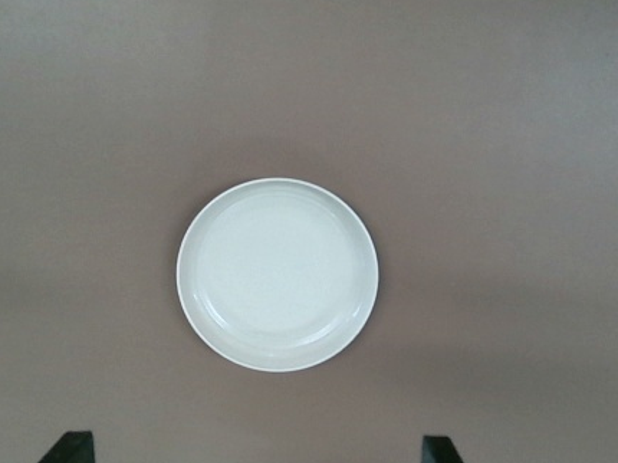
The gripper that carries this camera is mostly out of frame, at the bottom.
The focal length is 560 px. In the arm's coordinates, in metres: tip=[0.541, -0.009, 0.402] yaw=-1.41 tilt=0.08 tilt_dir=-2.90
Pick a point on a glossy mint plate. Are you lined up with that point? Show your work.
Glossy mint plate: at (278, 268)
Spot straight below the gripper: (282, 227)
Error right in the image ≈ -0.006 m
Error up in the image ≈ -0.042 m
Image right, in the arm's axes = (cos(yaw), sin(yaw)) = (cos(-1.41), sin(-1.41)) = (0.160, -0.987)
Image up, in the arm's axes = (-sin(yaw), cos(yaw)) = (0.987, 0.160)
Move = error right * image right + error up * image up = -0.006 * (0.160, -0.987) + (-0.042) * (0.987, 0.160) = (-0.042, -0.001) m
New position = tip + move = (0.541, -0.009) + (-0.042, -0.001) = (0.499, -0.010) m
Distance to move = sqrt((-0.042)^2 + (-0.001)^2) = 0.042 m
Lined up (within 0.02 m)? 0.042 >= 0.02, so no
